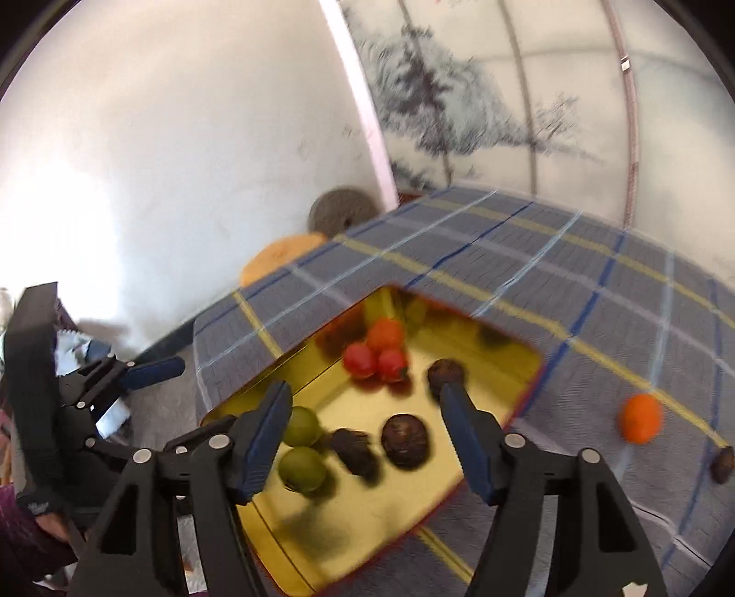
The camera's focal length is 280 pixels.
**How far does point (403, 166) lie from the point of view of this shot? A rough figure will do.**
1536 mm

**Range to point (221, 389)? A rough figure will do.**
298 mm

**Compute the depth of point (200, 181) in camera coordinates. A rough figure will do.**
1229 mm

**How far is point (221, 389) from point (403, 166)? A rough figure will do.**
1622 mm

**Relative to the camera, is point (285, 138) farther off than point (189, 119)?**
yes

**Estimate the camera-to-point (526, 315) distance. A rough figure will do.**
268 mm

